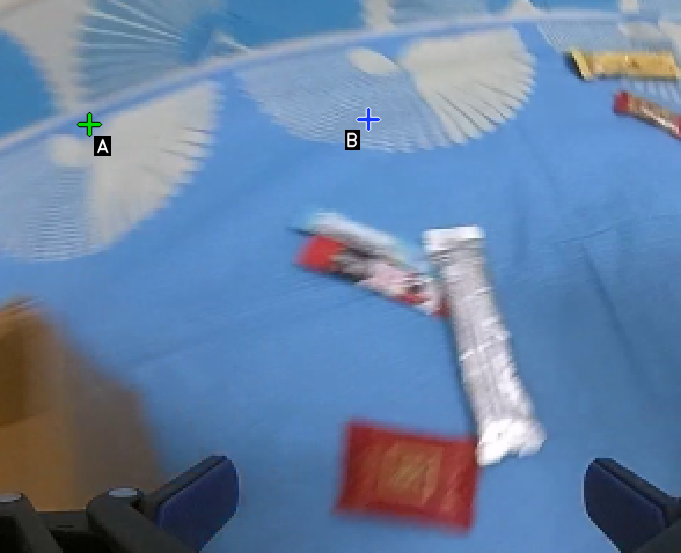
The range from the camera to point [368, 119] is 42.4 cm.
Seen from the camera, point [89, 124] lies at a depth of 45.1 cm.
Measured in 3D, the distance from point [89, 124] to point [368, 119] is 26.1 cm.
